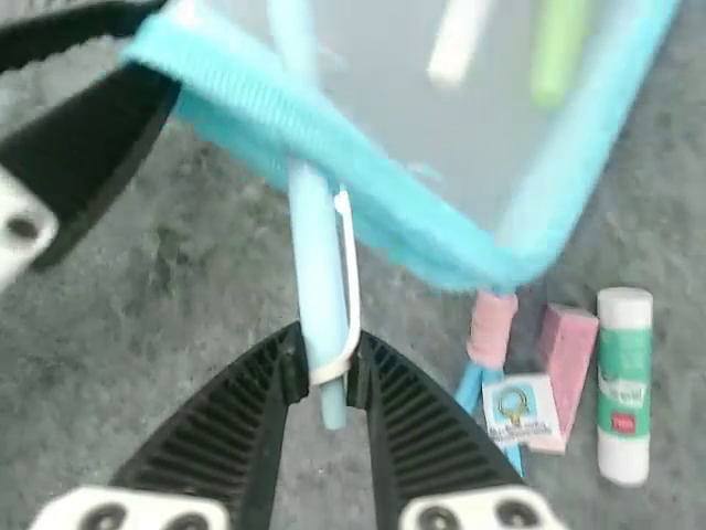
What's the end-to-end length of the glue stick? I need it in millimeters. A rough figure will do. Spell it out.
Eighty-four millimetres.

